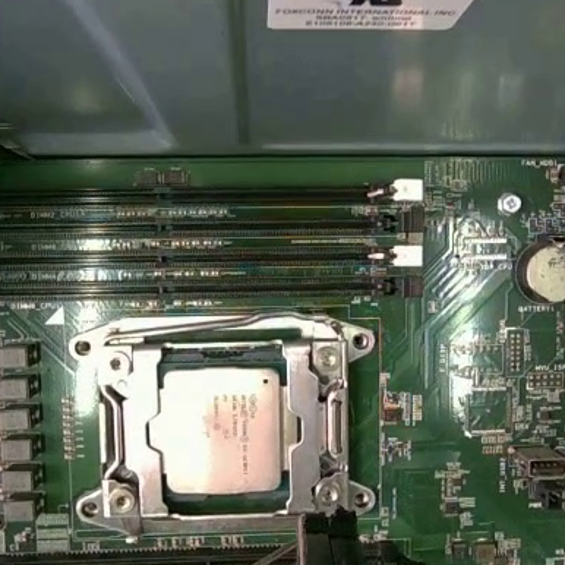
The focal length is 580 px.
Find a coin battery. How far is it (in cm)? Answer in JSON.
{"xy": [548, 271], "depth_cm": 19.6}
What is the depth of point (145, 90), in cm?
12.7
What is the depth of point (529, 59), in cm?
11.1
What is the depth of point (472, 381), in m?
0.203
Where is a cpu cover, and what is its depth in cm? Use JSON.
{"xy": [126, 419], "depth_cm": 19.2}
